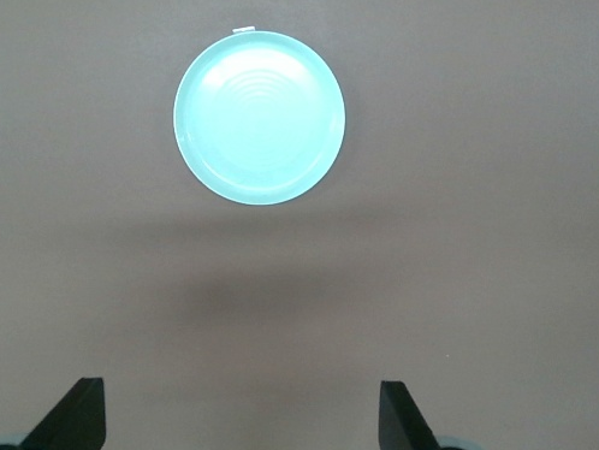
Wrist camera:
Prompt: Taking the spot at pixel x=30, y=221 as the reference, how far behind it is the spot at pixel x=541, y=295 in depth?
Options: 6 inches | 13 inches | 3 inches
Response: 3 inches

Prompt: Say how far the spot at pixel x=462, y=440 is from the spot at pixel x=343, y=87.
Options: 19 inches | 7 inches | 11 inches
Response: 19 inches

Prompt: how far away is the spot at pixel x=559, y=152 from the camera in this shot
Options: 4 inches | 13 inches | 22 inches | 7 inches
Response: 22 inches

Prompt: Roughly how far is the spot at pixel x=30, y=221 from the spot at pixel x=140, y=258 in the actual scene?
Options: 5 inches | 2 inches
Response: 5 inches

